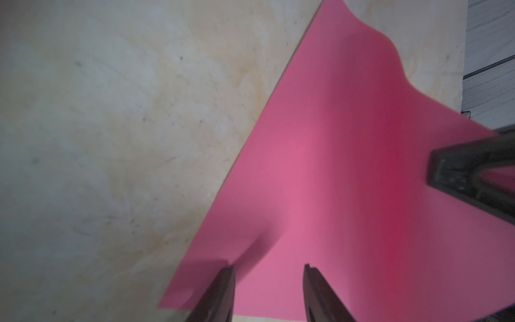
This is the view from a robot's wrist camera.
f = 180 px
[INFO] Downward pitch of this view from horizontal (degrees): 56
